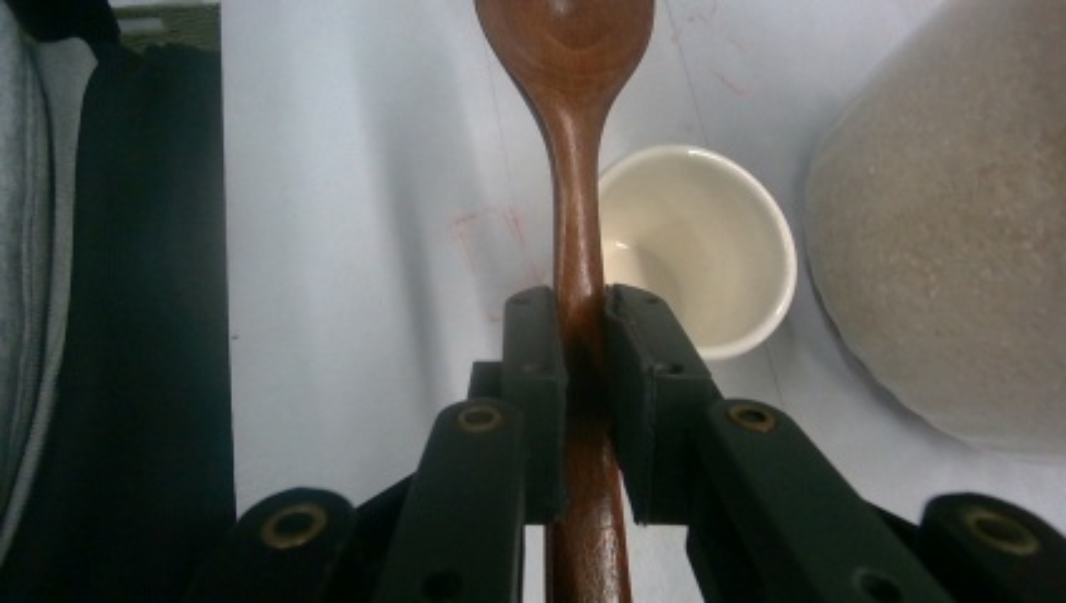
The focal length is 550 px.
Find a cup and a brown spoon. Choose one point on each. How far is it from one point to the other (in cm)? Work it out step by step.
Cup: pixel (695, 227), depth ≈ 18.5 cm
Brown spoon: pixel (566, 43), depth ≈ 10.0 cm
Gap across the image ≈ 5.4 cm
Depth gap = 18.5 - 10.0 = 8.5 cm
Straight-line distance = sqrt(gap across the image^2 + depth gap^2) = sqrt(5.4^2 + 8.5^2) = 10.1 cm
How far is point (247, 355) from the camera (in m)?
0.189
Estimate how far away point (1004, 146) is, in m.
0.134
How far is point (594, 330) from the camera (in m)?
0.097
